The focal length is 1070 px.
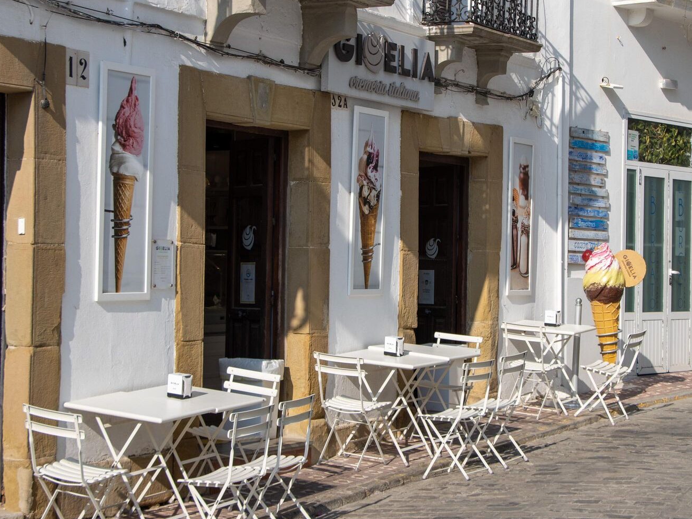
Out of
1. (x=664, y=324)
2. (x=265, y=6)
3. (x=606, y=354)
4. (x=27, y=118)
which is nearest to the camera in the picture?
(x=27, y=118)

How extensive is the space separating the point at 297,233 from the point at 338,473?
2.05 m

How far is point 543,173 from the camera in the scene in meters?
12.1

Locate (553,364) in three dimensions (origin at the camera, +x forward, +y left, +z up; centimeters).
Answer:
(1086, -213, -108)

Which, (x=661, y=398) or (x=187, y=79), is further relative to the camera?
(x=661, y=398)

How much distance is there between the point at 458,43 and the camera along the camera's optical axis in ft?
34.3

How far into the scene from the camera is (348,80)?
30.9 ft

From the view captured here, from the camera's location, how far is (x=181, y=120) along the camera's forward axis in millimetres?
7923

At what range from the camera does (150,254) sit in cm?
765

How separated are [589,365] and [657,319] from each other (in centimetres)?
233

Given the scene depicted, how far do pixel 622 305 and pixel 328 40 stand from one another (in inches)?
242

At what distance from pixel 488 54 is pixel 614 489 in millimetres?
4984

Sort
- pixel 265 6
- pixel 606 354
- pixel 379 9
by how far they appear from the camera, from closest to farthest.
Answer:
pixel 265 6
pixel 379 9
pixel 606 354

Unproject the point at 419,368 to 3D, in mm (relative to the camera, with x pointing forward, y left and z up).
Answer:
(9707, -669, -997)

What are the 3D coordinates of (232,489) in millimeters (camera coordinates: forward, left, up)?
(6698, 704, -1432)

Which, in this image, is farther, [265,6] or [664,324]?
[664,324]

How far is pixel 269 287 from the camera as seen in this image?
30.4 feet

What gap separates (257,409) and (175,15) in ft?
10.1

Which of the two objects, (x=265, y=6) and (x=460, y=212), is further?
(x=460, y=212)

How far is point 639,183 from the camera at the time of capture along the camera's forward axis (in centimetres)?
1353

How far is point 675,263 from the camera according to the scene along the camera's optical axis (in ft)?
46.6

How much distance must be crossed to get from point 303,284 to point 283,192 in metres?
0.82

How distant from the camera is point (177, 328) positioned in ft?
25.9
